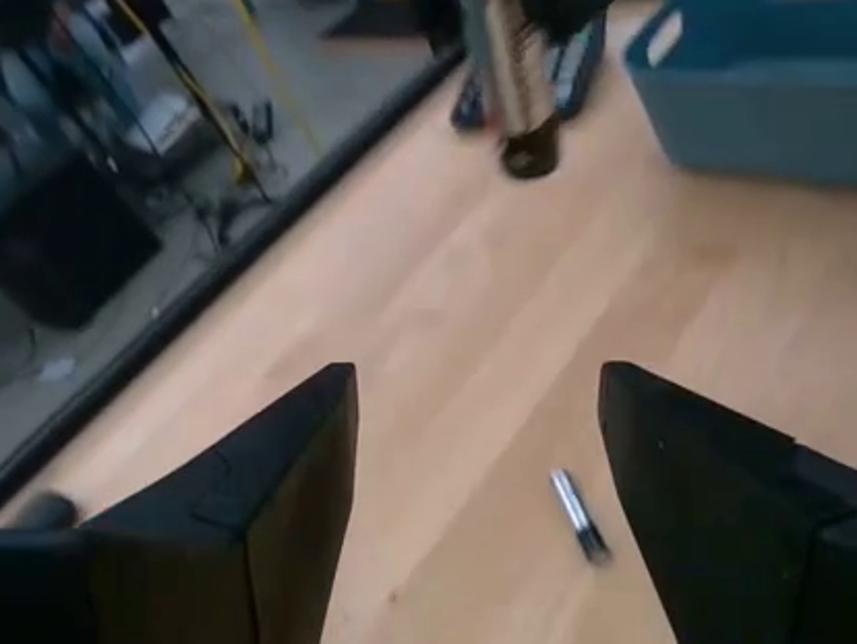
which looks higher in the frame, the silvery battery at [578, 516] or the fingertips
the fingertips
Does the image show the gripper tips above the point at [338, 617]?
yes
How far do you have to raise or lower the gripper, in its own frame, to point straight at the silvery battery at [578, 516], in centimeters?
14.8 cm down
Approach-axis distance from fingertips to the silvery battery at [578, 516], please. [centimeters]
14.9 cm
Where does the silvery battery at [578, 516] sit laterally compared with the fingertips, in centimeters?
6.3 cm to the right
